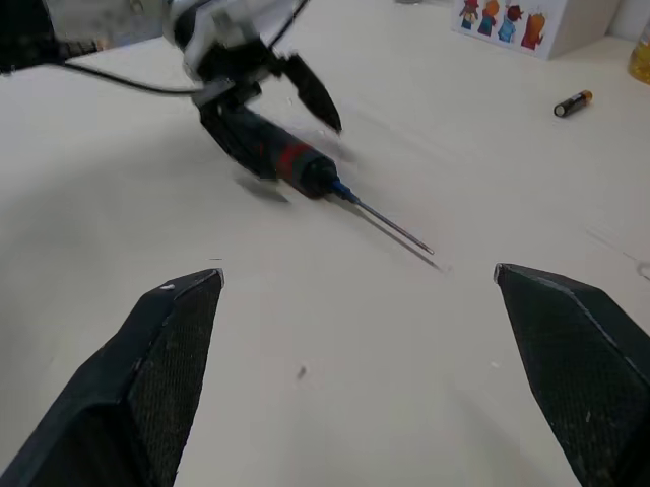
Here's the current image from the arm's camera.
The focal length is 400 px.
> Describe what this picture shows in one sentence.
Two dark gripper fingers reach over a white surface where another robotic gripper holds a dark tool with a red band and a thin metal shaft, with a small battery and a box with colourful figures in the background.
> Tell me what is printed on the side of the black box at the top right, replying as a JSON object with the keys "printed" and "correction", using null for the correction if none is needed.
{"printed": "a row of colourful cartoon figures", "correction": "the box is white, not black"}
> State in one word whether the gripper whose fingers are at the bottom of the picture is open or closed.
Open
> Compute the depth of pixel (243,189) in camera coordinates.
The depth is 33.9 centimeters.
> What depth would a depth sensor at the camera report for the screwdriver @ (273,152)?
It's about 32.2 centimeters away.
